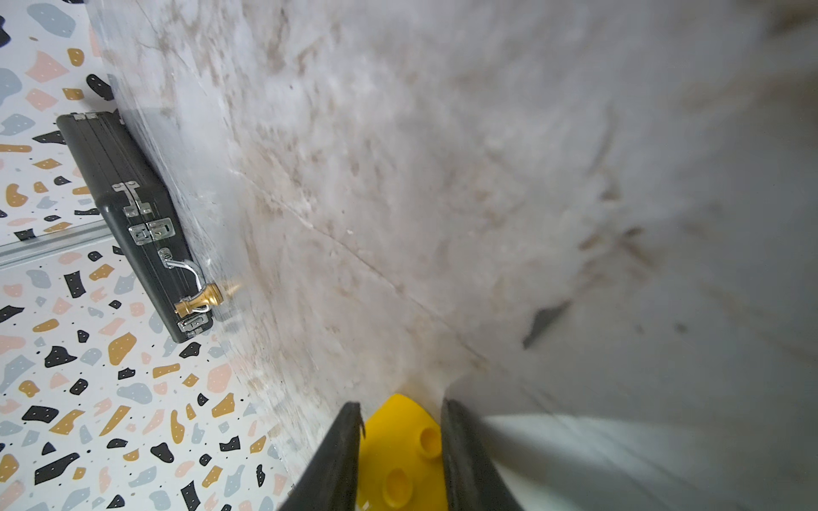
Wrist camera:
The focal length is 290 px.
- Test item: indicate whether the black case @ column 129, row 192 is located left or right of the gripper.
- Left.
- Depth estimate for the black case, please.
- ~32.7 cm.
